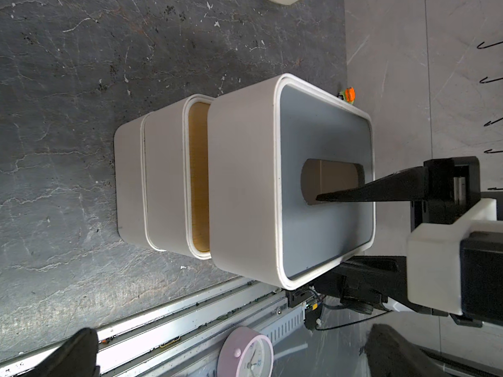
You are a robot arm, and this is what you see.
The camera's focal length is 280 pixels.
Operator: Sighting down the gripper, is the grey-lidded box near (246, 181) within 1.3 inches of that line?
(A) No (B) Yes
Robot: (B) Yes
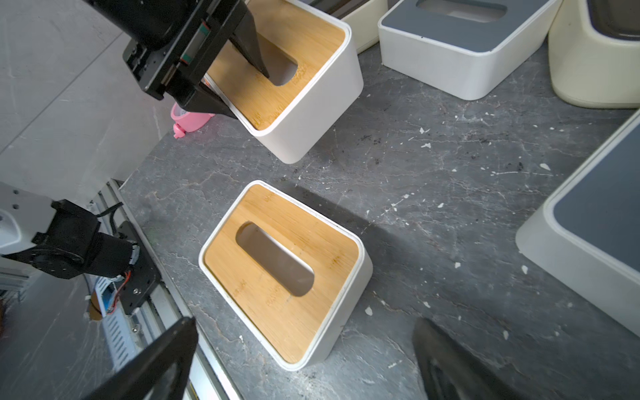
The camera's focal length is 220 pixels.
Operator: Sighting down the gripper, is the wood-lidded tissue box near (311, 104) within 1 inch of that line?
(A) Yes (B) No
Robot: (B) No
